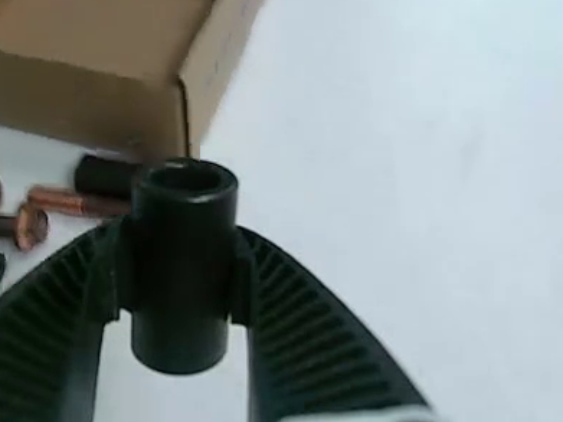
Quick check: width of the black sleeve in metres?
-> 0.021 m
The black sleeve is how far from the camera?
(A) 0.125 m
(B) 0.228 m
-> (A)
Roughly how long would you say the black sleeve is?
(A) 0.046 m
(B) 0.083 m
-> (A)
